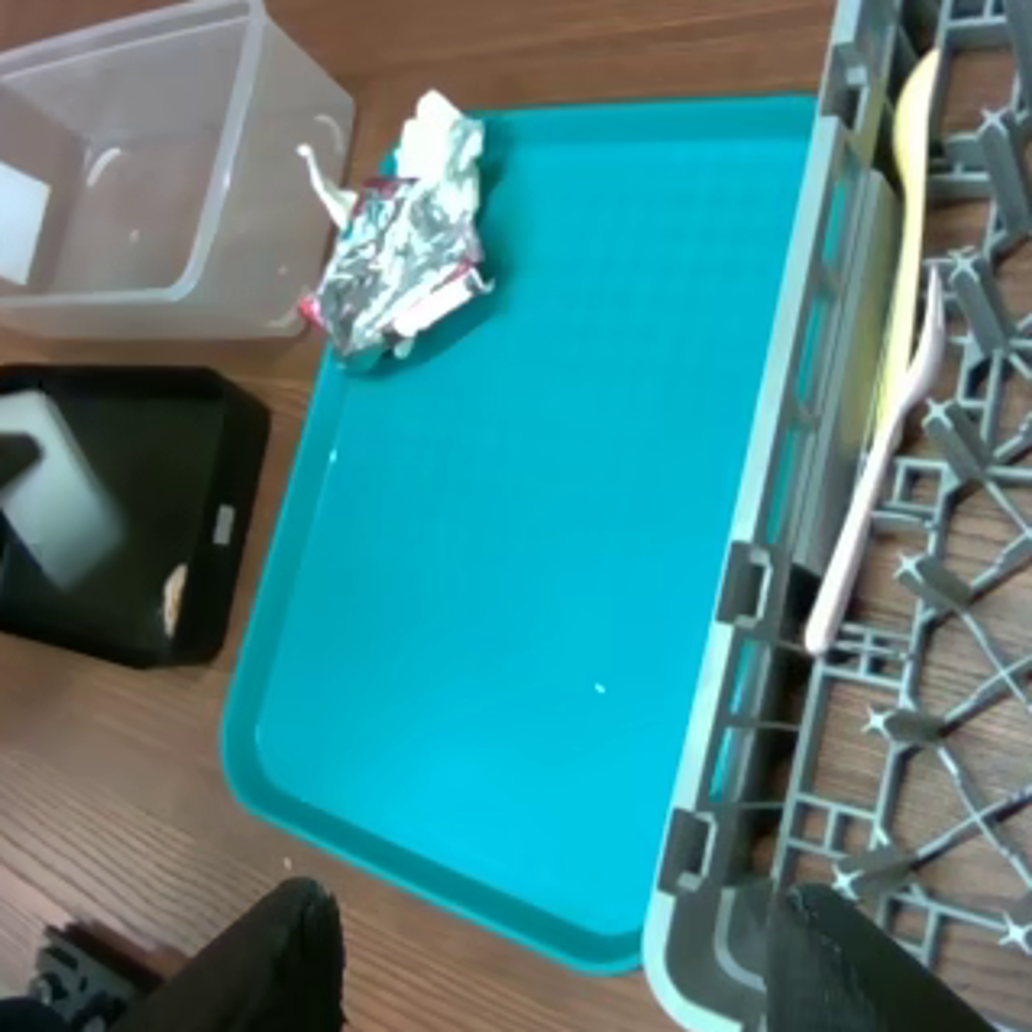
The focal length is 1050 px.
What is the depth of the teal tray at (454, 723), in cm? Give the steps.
True size ≈ 41.4 cm
Edge pixels: (420, 890), (588, 109)
Size in pixels = sqrt((588 - 420)^2 + (890 - 109)^2) = 799 px
Depth = focal length * true size / size in pixels = 1050 * 41.4 / 799 = 54.4 cm
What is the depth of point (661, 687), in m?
0.481
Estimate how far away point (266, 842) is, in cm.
59.4
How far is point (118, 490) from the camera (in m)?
0.722
